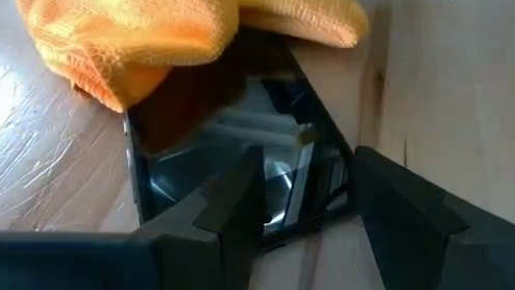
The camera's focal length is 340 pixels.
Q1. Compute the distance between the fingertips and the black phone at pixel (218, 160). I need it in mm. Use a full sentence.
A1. From the fingertips, the distance to the black phone at pixel (218, 160) comes to 33 mm.

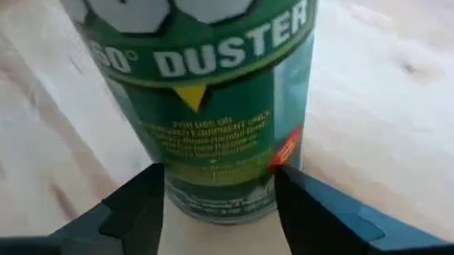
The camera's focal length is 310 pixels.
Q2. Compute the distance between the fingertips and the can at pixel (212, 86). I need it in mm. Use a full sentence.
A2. From the fingertips, the distance to the can at pixel (212, 86) comes to 46 mm.

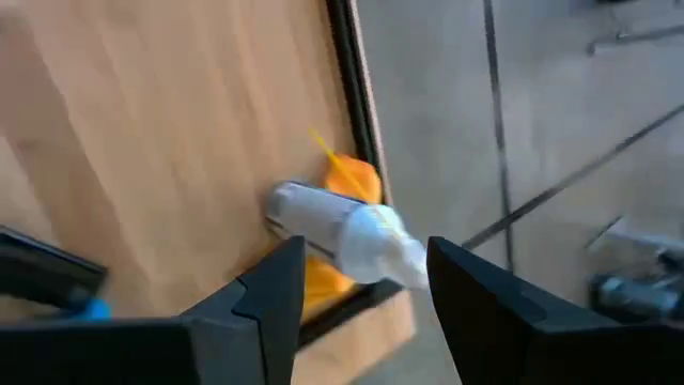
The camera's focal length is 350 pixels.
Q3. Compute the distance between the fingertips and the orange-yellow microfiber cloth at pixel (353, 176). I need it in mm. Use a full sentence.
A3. From the fingertips, the distance to the orange-yellow microfiber cloth at pixel (353, 176) comes to 315 mm.

